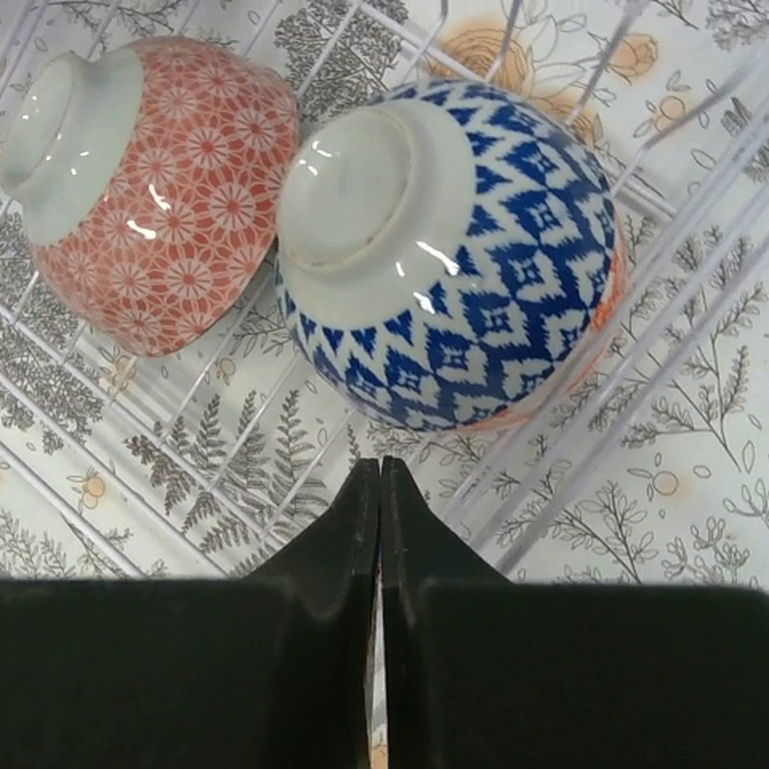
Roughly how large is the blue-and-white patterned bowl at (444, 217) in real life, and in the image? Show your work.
Physical size ≈ 9.8 cm
Edge pixels: (320, 373), (555, 124)
Size in pixels = sqrt((555 - 320)^2 + (373 - 124)^2) = 342 px
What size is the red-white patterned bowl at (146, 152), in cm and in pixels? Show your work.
Physical size ≈ 9.6 cm
Edge pixels: (81, 315), (204, 44)
Size in pixels = sqrt((204 - 81)^2 + (315 - 44)^2) = 298 px
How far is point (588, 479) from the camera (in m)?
0.247
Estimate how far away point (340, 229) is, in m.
0.172
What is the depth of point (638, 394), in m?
0.241
